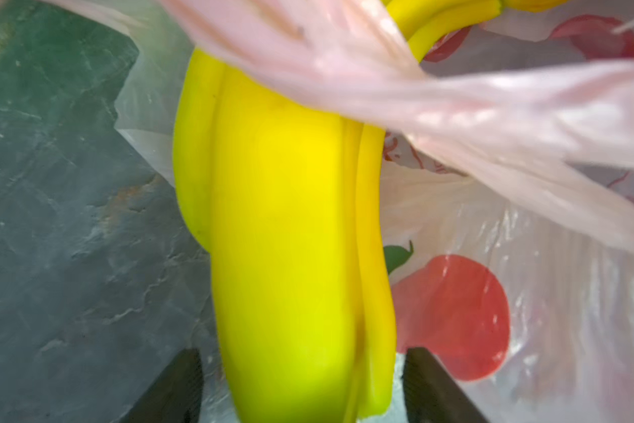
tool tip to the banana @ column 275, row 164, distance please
2.4 inches

